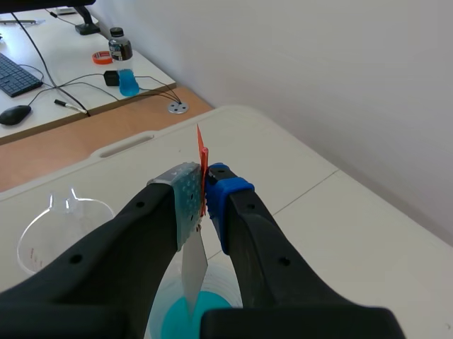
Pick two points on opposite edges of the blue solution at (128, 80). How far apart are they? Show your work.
True size ≈ 9.1 cm
Edge pixels: (127, 69), (130, 96)
Apparent size = √((130 − 127)² + (96 − 69)²) = 27 px
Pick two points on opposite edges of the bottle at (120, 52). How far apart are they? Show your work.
True size ≈ 22.7 cm
Edge pixels: (116, 27), (129, 96)
Apparent size = √((129 − 116)² + (96 − 27)²) = 70 px
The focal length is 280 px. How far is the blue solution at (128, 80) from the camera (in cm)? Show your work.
Distance = focal length × true size ÷ apparent size = 280 × 9.1 ÷ 27 = 94.4 cm
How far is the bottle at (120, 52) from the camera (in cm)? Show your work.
Distance = focal length × true size ÷ apparent size = 280 × 22.7 ÷ 70 = 90.8 cm
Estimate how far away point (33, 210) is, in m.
0.391
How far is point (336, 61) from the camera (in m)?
0.552
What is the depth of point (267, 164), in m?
0.483
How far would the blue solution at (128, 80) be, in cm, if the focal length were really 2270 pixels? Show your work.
Distance = focal length × true size ÷ apparent size = 2270 × 9.1 ÷ 27 = 765.1 cm
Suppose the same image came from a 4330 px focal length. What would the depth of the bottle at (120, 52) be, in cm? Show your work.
Distance = focal length × true size ÷ apparent size = 4330 × 22.7 ÷ 70 = 1404.2 cm
